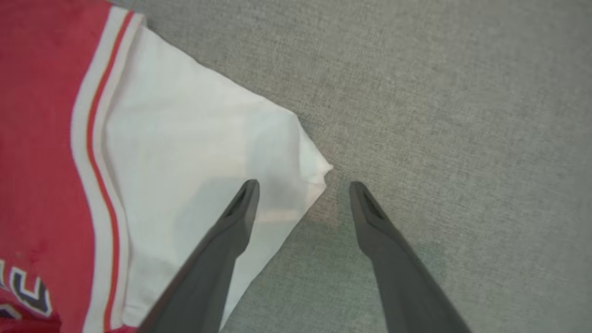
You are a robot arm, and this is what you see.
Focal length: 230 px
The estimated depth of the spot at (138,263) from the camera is 0.118 m.
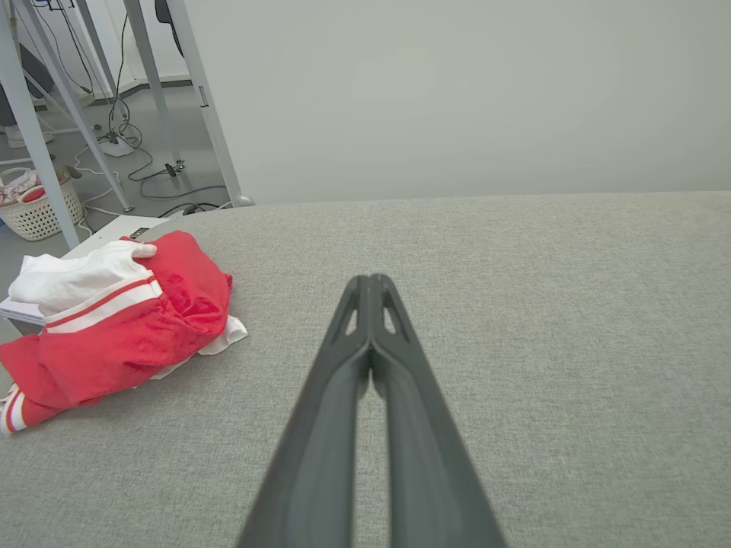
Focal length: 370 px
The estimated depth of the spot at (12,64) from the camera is 0.734 m.
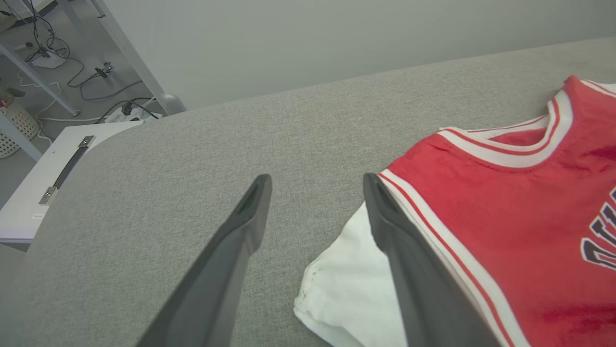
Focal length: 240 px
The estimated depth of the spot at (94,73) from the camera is 1.174 m.
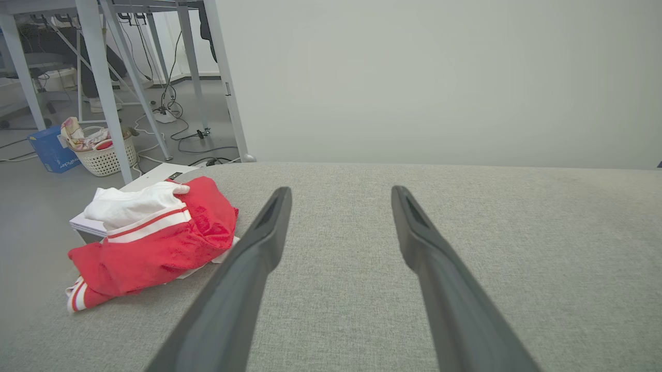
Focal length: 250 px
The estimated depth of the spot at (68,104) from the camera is 1.989 m.
